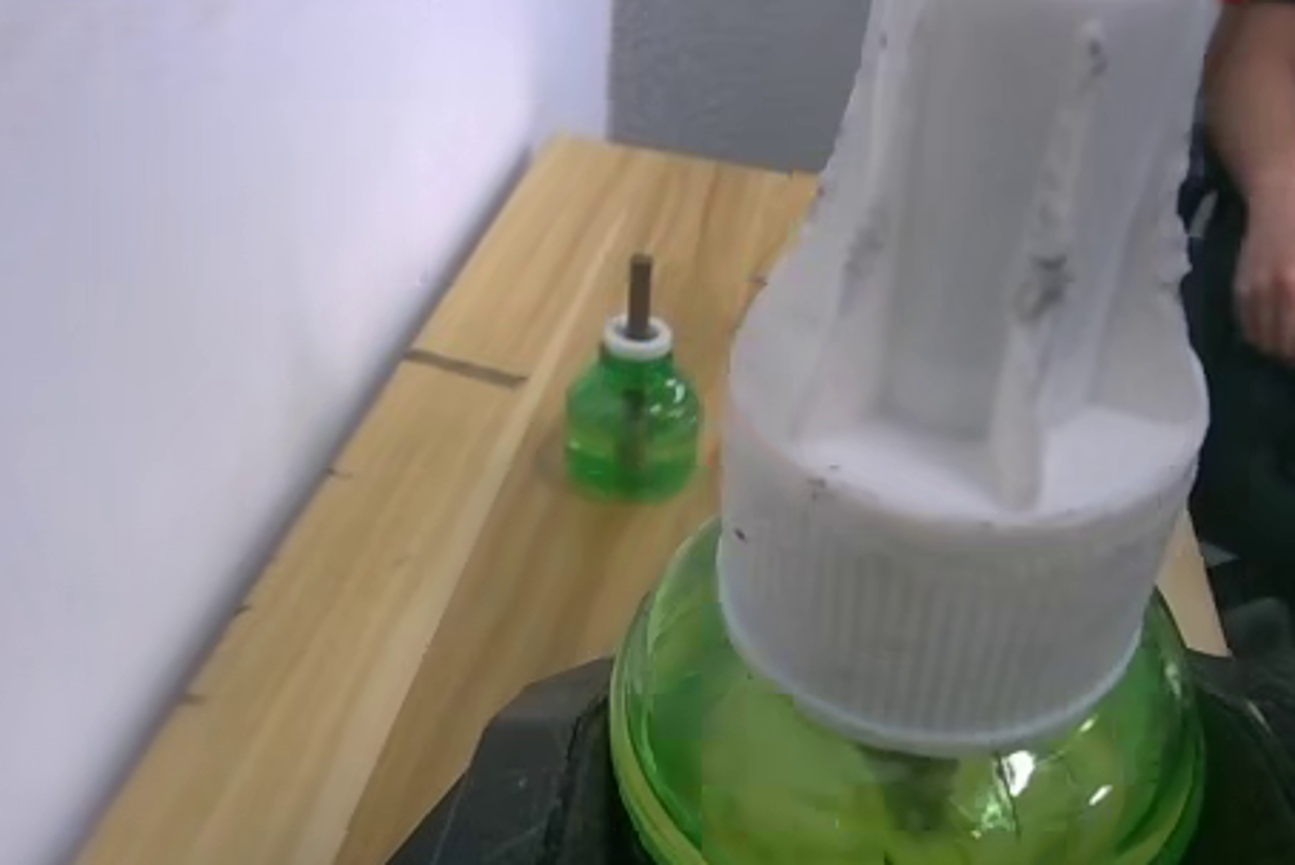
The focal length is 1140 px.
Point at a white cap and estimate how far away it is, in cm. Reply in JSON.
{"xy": [968, 429], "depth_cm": 5.7}
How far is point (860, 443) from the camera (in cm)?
5.7
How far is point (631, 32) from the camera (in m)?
0.78
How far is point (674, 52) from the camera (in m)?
0.79
